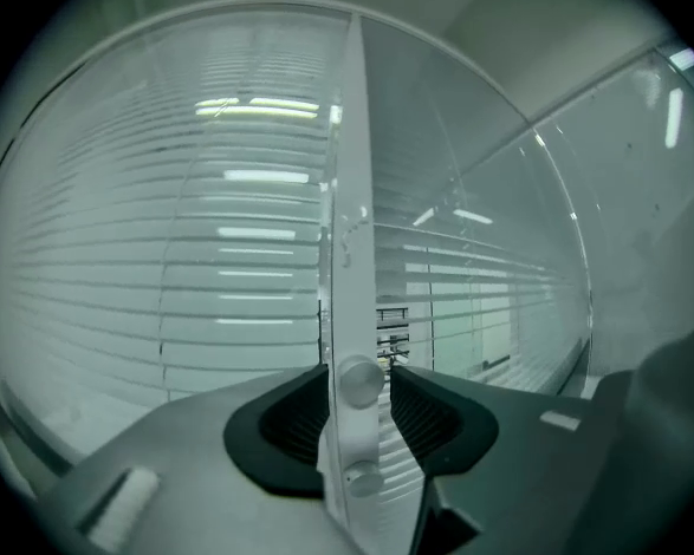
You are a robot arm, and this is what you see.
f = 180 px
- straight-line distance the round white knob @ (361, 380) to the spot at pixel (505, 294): 25.9 centimetres.
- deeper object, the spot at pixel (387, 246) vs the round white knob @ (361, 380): The spot at pixel (387, 246).
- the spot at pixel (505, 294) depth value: 21.4 centimetres.
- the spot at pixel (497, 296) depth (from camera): 20.7 centimetres.
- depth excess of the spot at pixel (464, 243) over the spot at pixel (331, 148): 5.1 centimetres.
